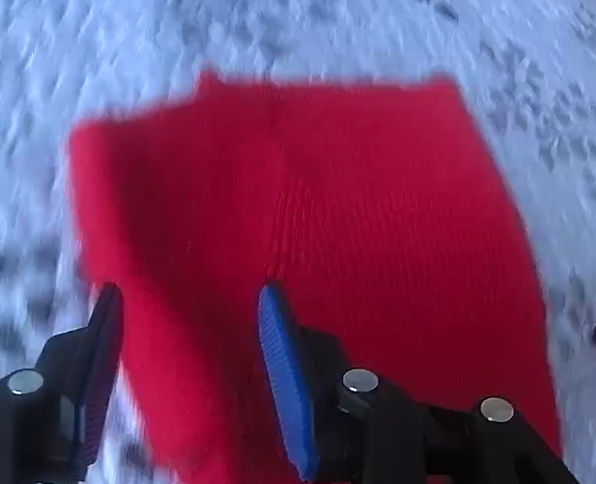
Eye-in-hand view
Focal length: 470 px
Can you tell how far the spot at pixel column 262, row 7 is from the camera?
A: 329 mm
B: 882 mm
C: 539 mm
A: 329 mm
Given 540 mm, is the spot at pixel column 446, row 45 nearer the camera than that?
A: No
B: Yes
B: Yes
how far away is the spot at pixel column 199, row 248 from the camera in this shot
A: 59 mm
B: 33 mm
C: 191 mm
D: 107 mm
C: 191 mm
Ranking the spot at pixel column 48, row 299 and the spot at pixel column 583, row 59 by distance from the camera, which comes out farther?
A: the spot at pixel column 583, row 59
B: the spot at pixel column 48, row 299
A: the spot at pixel column 583, row 59
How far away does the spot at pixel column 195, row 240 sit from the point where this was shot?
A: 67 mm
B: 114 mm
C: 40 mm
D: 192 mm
D: 192 mm
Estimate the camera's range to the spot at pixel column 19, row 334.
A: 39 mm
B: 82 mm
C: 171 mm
C: 171 mm
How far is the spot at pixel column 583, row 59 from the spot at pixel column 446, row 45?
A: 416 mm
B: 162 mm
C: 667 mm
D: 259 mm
D: 259 mm
